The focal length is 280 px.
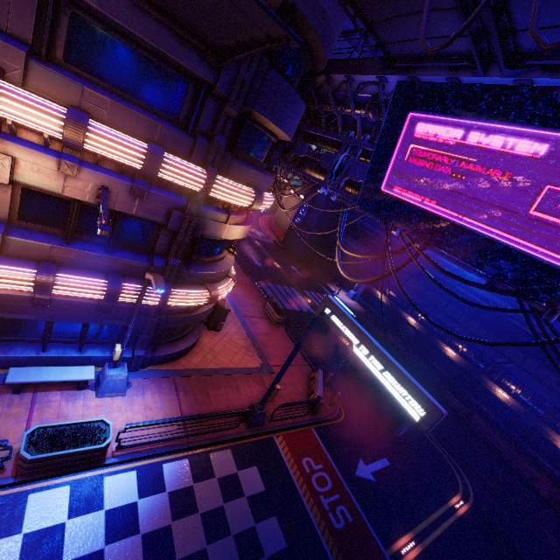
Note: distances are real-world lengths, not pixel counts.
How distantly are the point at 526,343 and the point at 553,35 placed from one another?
22.9ft

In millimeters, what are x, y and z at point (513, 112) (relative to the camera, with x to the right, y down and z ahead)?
(5791, -4161, 6953)

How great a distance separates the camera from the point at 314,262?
40.8 metres

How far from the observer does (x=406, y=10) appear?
767 centimetres

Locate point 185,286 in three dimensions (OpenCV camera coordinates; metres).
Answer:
(-3.94, 0.27, 11.62)

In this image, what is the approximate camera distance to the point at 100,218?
6.63 metres

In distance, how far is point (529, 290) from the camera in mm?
6992

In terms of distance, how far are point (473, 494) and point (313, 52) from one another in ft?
78.7

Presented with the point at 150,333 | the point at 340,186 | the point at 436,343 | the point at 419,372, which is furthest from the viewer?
the point at 436,343

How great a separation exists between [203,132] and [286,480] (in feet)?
45.5

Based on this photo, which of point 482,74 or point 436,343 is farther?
point 436,343

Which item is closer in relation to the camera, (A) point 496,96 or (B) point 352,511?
(A) point 496,96

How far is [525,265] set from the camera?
7.02m

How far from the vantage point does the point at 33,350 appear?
414 inches

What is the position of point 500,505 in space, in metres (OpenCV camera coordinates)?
(13.14, 13.40, 16.66)

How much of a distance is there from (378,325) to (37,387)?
31.2 meters

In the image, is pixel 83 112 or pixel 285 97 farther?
pixel 285 97

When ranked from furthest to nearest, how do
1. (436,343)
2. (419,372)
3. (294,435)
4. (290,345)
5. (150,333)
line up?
(436,343)
(419,372)
(290,345)
(294,435)
(150,333)

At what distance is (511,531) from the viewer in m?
15.2

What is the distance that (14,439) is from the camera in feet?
28.2

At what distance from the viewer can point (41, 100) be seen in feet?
21.4

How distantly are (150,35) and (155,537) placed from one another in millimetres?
14029

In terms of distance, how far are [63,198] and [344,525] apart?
15.7 m
